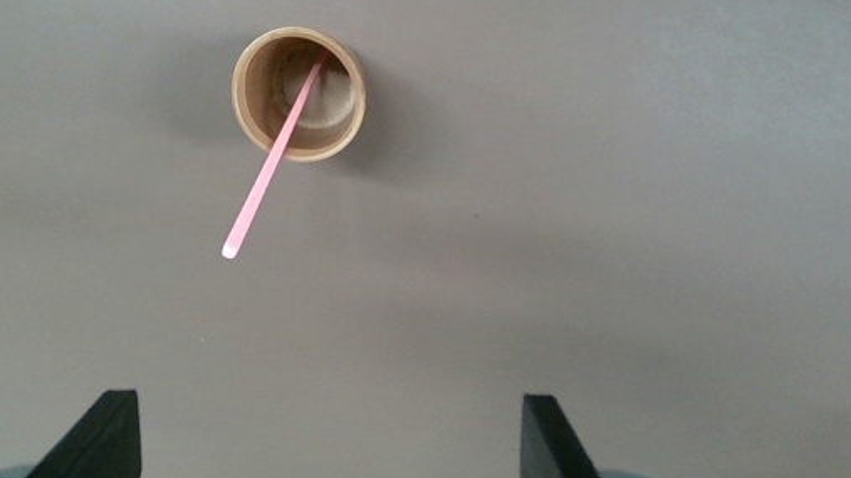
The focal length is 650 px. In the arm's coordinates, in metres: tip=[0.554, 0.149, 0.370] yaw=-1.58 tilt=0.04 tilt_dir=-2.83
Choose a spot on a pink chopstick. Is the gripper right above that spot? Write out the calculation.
Pink chopstick: at (232, 245)
Going straight down, the gripper lands at: (356, 177)
Error right in the picture ~ -0.061 m
Error up in the picture ~ -0.003 m
Picture right, in the arm's axes = (cos(yaw), sin(yaw)) = (cos(-1.58), sin(-1.58)) = (-0.009, -1.000)
Picture up, in the arm's axes = (-sin(yaw), cos(yaw)) = (1.000, -0.009)
Move = error right * picture right + error up * picture up = -0.061 * (-0.009, -1.000) + (-0.003) * (1.000, -0.009) = (-0.002, 0.061) m
Goal = tip + move = (0.554, 0.149) + (-0.002, 0.061) = (0.552, 0.210) m
Distance to move = sqrt((-0.002)**2 + 0.061**2) = 0.061 m
Lined up (within 0.02 m)? 0.061 >= 0.02, so no
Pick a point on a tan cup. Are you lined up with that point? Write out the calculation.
Tan cup: at (287, 66)
Going straight down, the gripper lands at: (356, 177)
Error right in the picture ~ -0.050 m
Error up in the picture ~ 0.090 m
Picture right, in the arm's axes = (cos(yaw), sin(yaw)) = (cos(-1.58), sin(-1.58)) = (-0.009, -1.000)
Picture up, in the arm's axes = (-sin(yaw), cos(yaw)) = (1.000, -0.009)
Move = error right * picture right + error up * picture up = -0.050 * (-0.009, -1.000) + 0.090 * (1.000, -0.009) = (0.090, 0.049) m
Goal = tip + move = (0.554, 0.149) + (0.090, 0.049) = (0.644, 0.198) m
Distance to move = sqrt(0.090**2 + 0.049**2) = 0.102 m
Lined up (within 0.02 m)? 0.102 >= 0.02, so no
